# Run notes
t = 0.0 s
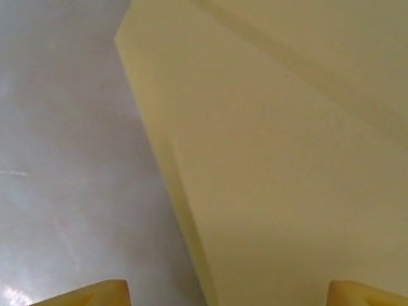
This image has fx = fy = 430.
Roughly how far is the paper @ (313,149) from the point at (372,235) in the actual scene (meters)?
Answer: I'd say 0.031 m.
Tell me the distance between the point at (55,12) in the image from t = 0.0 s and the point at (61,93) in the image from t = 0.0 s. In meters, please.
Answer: The distance is about 0.026 m.
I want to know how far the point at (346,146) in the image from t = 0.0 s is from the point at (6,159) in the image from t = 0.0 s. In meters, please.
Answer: My estimate is 0.104 m.
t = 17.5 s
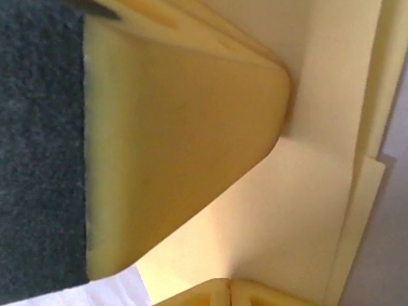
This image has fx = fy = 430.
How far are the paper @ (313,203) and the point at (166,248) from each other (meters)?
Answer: Roughly 0.045 m.
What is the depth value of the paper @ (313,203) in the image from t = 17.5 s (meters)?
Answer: About 0.077 m.
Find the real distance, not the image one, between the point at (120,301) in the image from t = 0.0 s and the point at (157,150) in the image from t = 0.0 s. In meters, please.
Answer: I get 0.054 m.
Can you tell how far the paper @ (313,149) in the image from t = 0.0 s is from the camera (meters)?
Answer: 0.127 m from the camera.
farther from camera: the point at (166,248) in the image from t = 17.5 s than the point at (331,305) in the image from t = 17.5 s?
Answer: Yes
